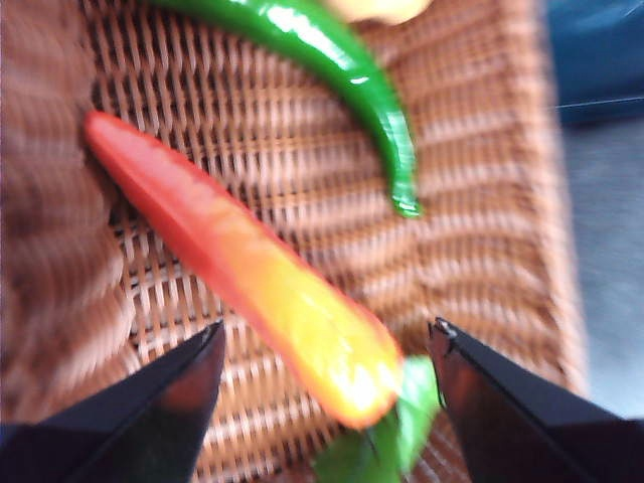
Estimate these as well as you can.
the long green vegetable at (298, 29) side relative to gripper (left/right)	Left.
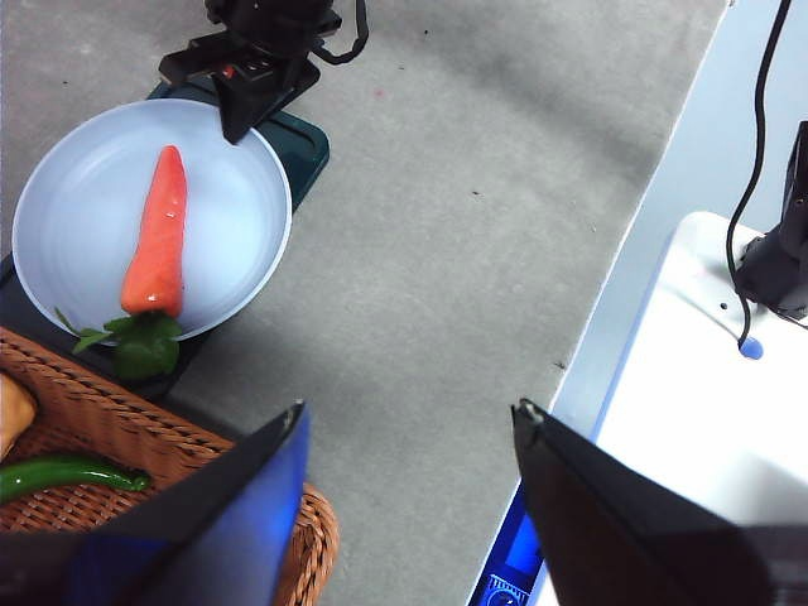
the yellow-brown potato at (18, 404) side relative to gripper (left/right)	Left.
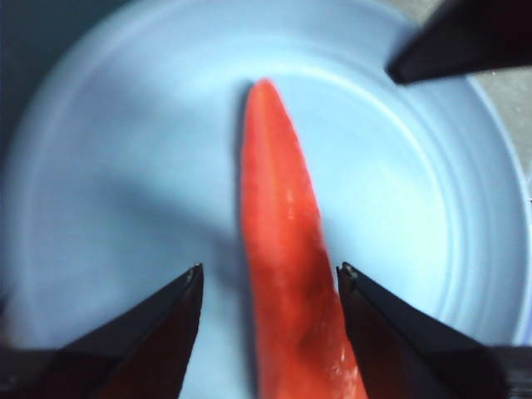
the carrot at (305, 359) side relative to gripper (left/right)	Right.
